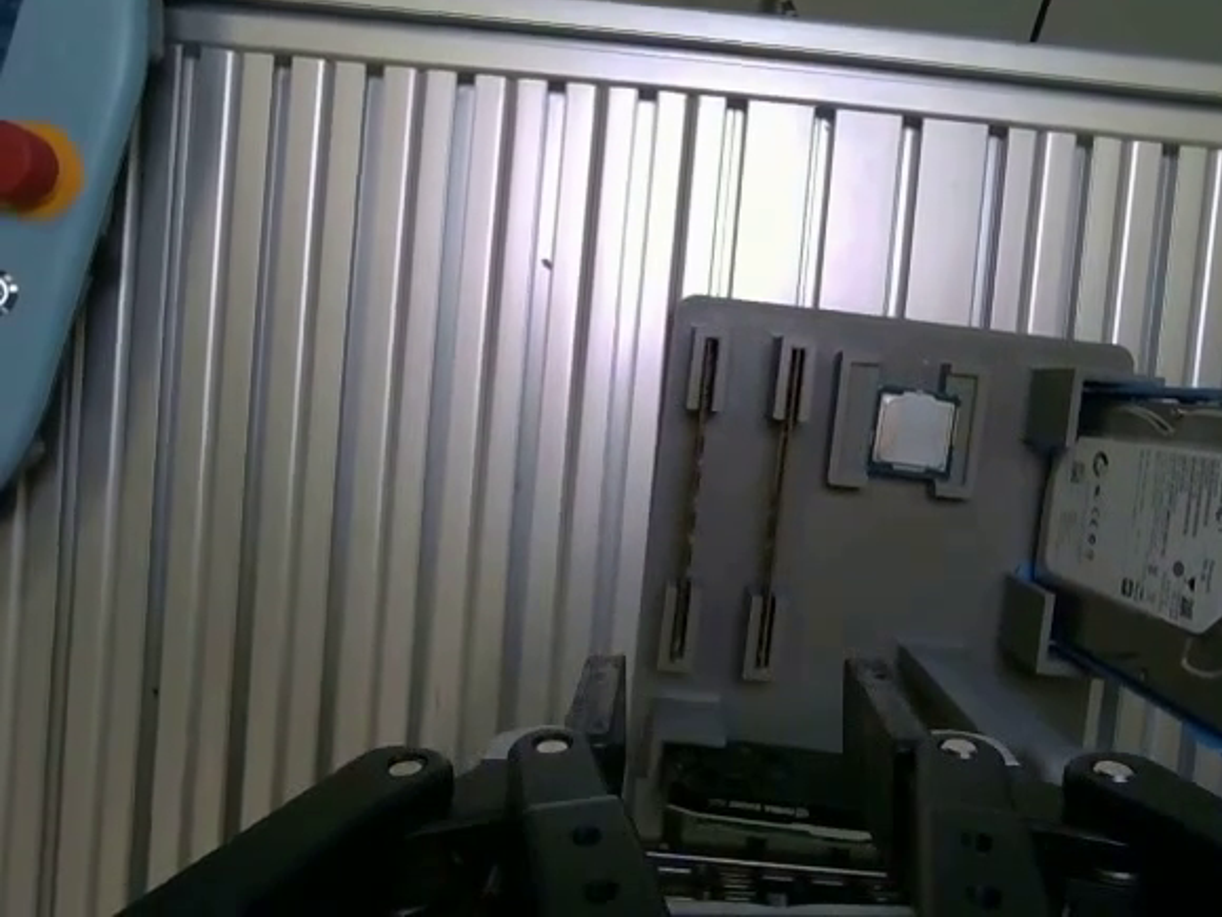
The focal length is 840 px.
Camera-to-grey holder located at (928, 599) range (cm)?

The grey holder located at (928, 599) sits about 37.0 cm away.

What depth does the camera see the ram located at (778, 515) at (cm)?

Looks like 36.2 cm.

I want to know how far the square silver processor chip located at (911, 433) is from the camera. Answer in cm.

The depth is 35.4 cm.

How wide is the square silver processor chip located at (911, 433) where the fingers would close on it (cm)?

I'd say 3.4 cm.

dist the hard drive located at (1170, 540) to the grey holder located at (928, 599) (cm)?

Around 11.2 cm, point to point.

